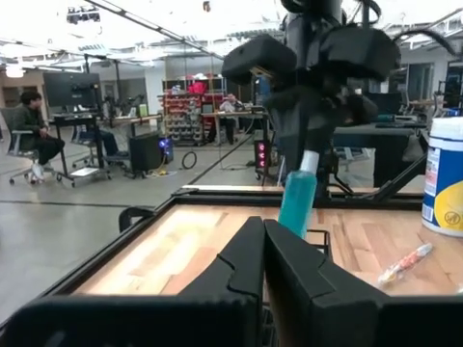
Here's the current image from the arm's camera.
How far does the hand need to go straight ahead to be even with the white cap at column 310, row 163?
About 19.3 cm along the axis.
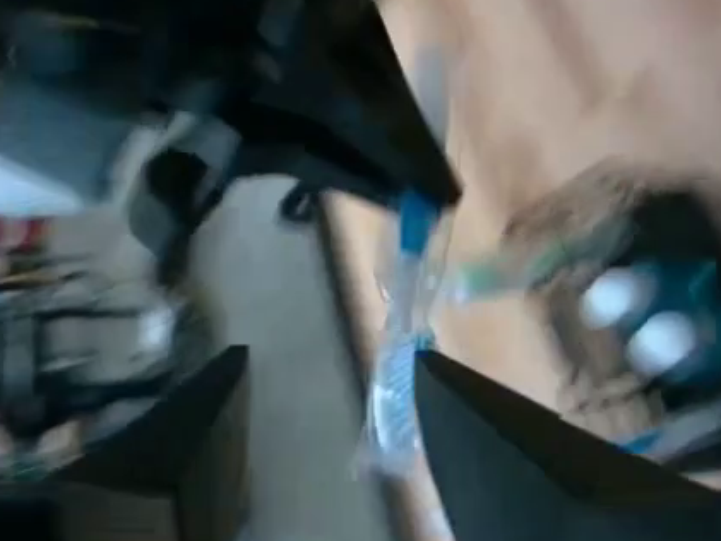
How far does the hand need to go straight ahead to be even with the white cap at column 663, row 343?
About 13.8 cm along the axis.
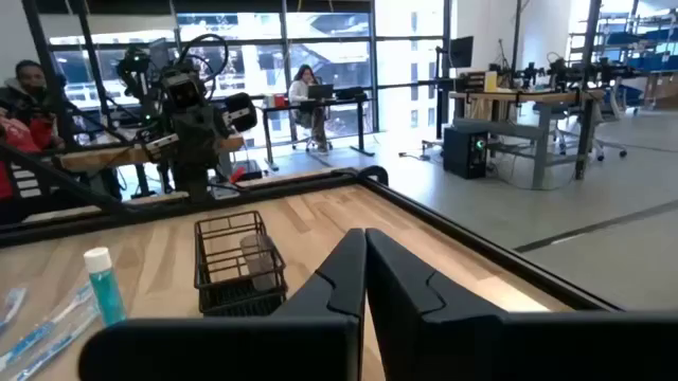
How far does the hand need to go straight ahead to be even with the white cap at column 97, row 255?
About 21.5 cm along the axis.
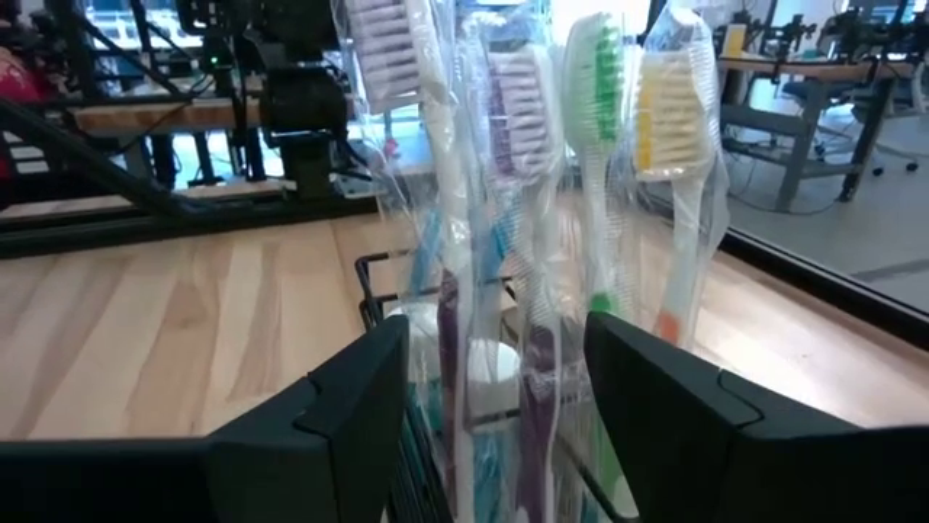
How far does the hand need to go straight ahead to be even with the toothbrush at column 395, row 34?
About 2.0 cm along the axis.
